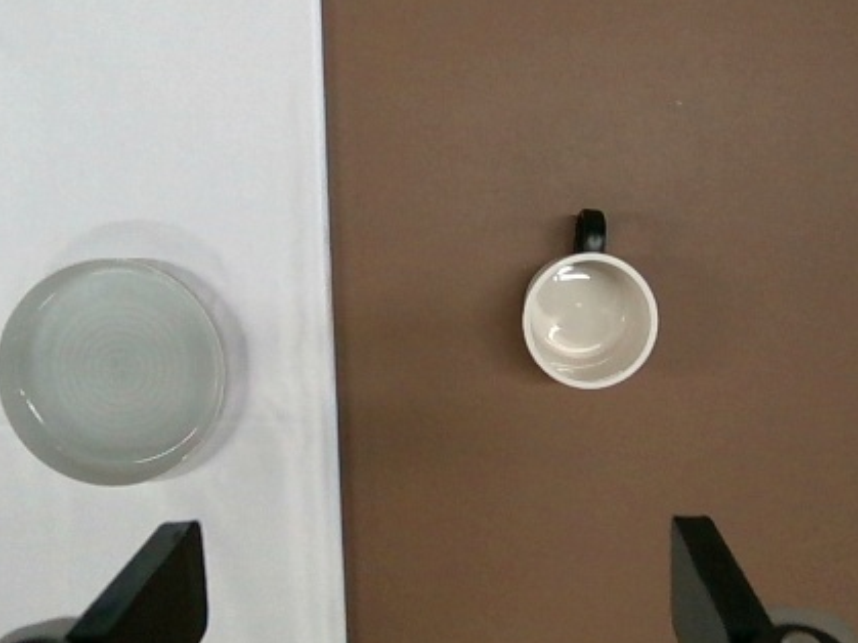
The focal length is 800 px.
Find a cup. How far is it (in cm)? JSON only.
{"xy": [588, 312], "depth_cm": 63.7}
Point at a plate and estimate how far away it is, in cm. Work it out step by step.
Pixel: (109, 349)
Edge pixels: (110, 261), (110, 484)
Span in pixels = 484 - 261 = 223 px
True span ≈ 18.2 cm
Depth = focal length × true span / span in pixels = 800 × 18.2 / 223 = 65.3 cm
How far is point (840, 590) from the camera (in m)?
0.65
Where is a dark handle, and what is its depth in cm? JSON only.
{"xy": [592, 226], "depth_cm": 60.6}
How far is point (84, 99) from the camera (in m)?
0.64
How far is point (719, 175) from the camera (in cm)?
64.0
